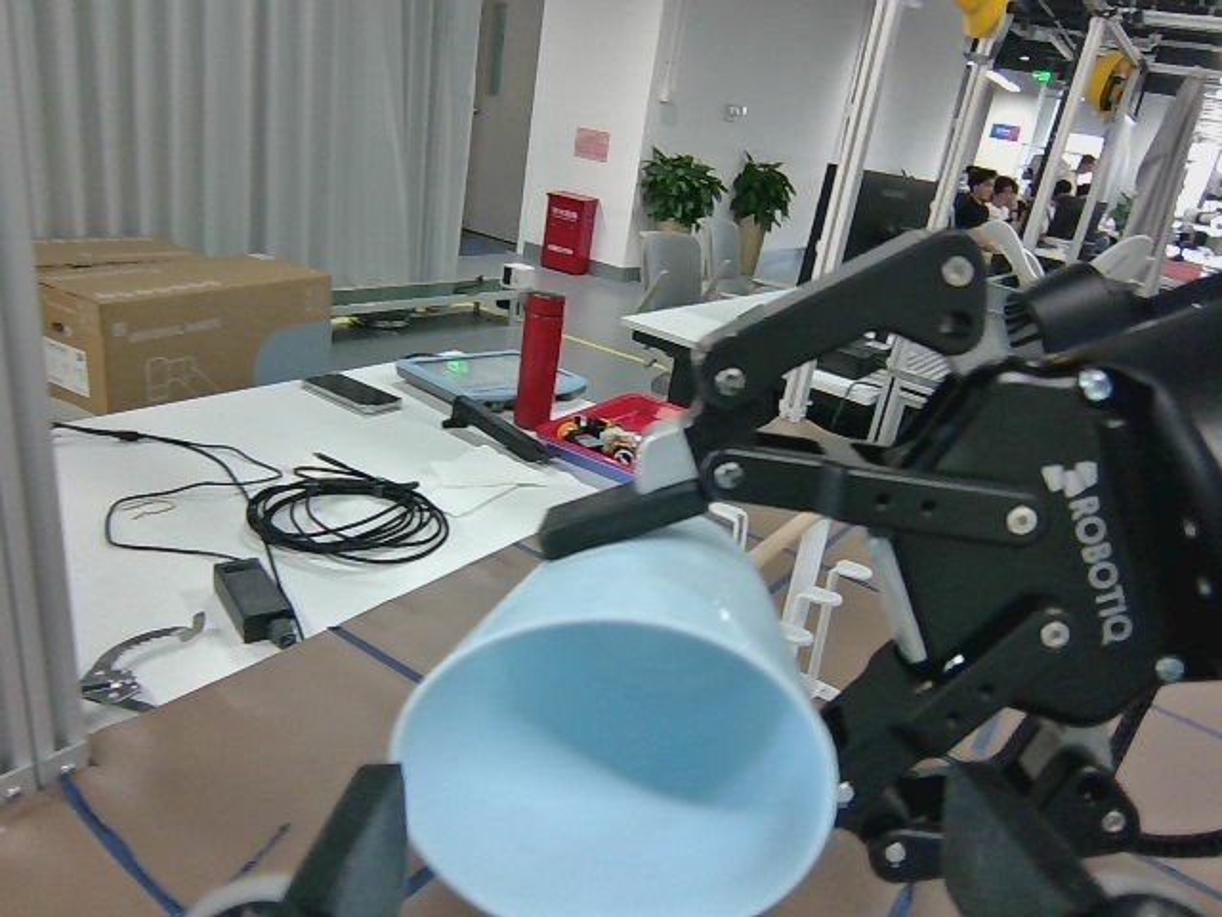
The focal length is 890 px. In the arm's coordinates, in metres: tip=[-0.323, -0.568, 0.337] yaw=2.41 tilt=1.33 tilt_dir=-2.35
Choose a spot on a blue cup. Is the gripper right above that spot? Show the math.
Blue cup: pixel (617, 749)
Going straight down, the gripper lands at: (684, 779)
Error right in the image ≈ -0.006 m
Error up in the image ≈ 0.051 m
Image right, in the arm's axes = (cos(yaw), sin(yaw)) = (cos(2.41), sin(2.41)) = (-0.744, 0.668)
Image up, in the arm's axes = (-sin(yaw), cos(yaw)) = (-0.668, -0.744)
Move = error right * image right + error up * image up = -0.006 * (-0.744, 0.668) + 0.051 * (-0.668, -0.744) = (-0.030, -0.042) m
Goal = tip + move = (-0.323, -0.568) + (-0.030, -0.042) = (-0.353, -0.610) m
Distance to move = sqrt((-0.030)^2 + (-0.042)^2) = 0.052 m
Lined up (within 0.02 m)? 0.052 >= 0.02, so no
